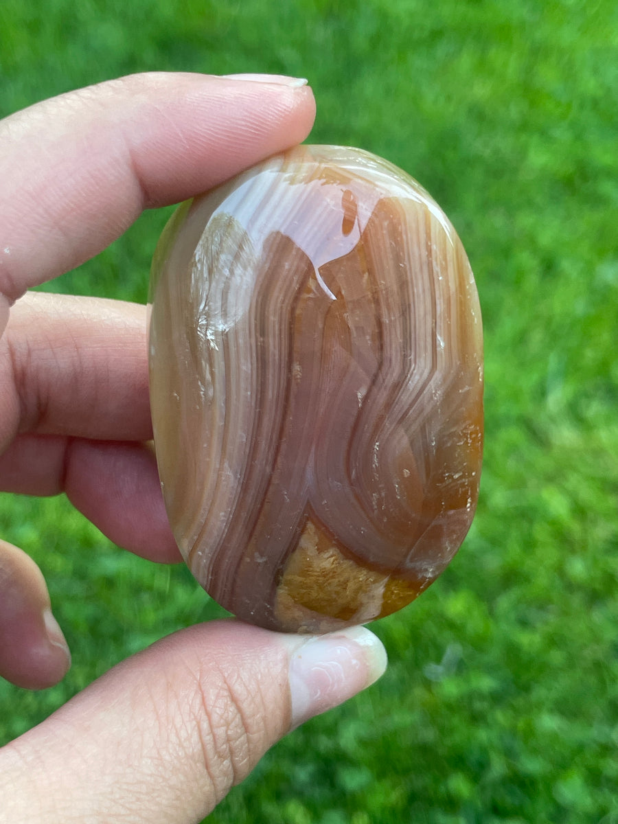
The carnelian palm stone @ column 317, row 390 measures 0.044 m across.
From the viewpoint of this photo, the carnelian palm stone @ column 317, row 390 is 0.157 m away.
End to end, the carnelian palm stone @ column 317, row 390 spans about 0.065 m.
